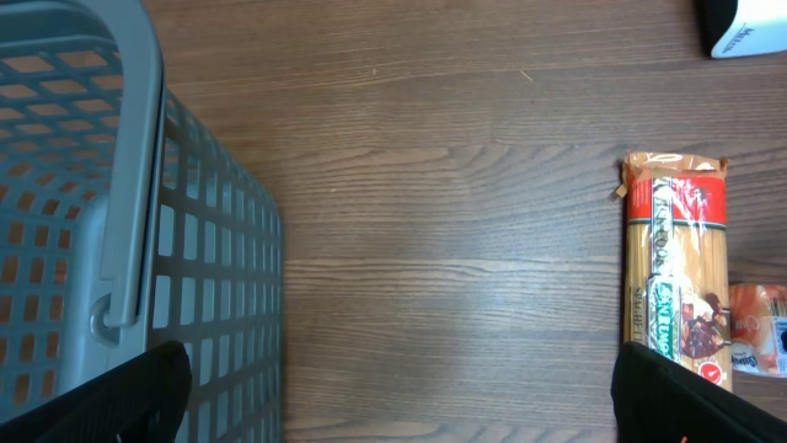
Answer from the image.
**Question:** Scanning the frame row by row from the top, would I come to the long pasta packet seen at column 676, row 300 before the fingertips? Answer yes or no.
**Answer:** yes

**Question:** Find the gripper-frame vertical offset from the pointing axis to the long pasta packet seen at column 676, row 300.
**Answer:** down by 14.8 centimetres

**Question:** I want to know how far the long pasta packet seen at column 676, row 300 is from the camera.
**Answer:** approx. 35.7 centimetres

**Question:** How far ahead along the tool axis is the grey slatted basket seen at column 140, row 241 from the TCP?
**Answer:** approx. 6.7 centimetres

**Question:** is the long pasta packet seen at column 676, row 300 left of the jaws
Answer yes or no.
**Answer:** no

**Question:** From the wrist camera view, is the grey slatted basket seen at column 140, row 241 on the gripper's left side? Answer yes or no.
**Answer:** yes

